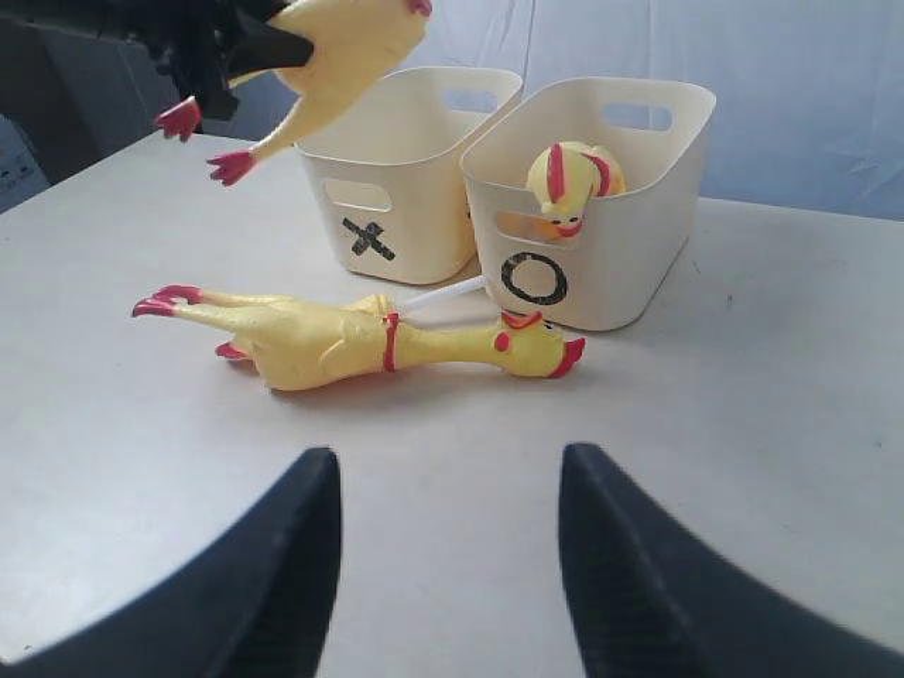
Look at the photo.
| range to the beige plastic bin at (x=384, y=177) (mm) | 634 |
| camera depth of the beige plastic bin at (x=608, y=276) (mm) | 578 |
